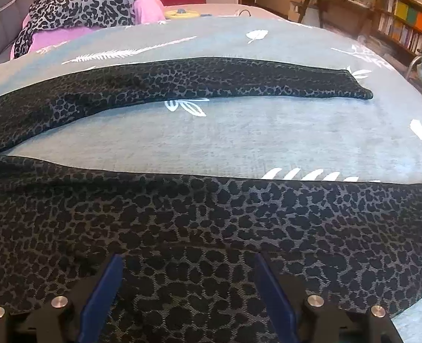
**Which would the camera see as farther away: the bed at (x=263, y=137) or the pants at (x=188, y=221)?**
The bed.

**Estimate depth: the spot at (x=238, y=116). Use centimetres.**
About 26.5 centimetres.

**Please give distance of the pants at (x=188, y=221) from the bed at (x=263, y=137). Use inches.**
About 5.0 inches.

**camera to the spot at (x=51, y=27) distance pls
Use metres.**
About 0.652 metres.

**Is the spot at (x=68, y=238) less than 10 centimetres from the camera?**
No.

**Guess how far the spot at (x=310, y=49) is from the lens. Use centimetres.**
About 44.5 centimetres.

